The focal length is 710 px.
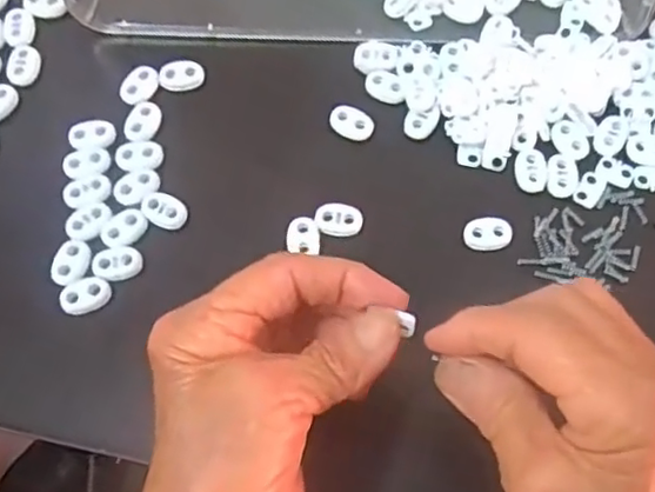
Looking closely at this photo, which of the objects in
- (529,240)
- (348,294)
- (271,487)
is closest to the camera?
(271,487)

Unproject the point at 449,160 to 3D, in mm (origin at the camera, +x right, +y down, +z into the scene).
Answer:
(62, -42, 354)

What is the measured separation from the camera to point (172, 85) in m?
0.379

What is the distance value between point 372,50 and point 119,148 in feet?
0.449

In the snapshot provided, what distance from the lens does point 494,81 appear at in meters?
0.361

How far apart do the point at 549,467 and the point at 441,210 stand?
0.167m

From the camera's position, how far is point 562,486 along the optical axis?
0.647 feet

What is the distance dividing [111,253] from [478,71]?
0.663 ft

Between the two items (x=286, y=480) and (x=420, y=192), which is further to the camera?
(x=420, y=192)

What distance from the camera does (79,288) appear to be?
0.333 metres

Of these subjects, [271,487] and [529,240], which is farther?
[529,240]

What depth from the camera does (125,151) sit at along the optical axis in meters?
0.361

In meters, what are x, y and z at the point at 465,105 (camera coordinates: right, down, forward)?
(0.070, -0.070, 0.358)

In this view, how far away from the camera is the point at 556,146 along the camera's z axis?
0.350 meters

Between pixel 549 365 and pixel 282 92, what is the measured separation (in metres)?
0.223

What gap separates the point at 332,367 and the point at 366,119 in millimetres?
164

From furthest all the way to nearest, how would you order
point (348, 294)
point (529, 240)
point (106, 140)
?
point (106, 140) → point (529, 240) → point (348, 294)

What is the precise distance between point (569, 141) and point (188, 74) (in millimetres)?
197

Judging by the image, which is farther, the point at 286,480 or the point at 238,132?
the point at 238,132

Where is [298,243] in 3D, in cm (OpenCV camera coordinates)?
(-1.3, 0.0, 33.8)

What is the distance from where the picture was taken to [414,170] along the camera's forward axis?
35.4 cm

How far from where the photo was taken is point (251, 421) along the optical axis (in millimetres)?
216

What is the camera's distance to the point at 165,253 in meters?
0.346
